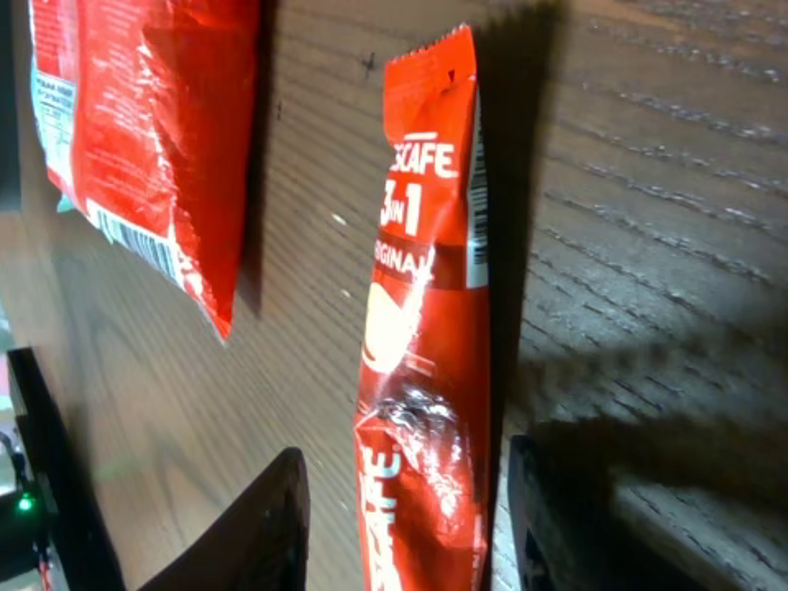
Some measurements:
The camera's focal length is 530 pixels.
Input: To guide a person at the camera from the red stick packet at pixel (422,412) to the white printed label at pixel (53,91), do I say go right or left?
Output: Left.
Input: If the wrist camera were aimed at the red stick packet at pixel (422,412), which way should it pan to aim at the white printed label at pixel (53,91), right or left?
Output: Left.
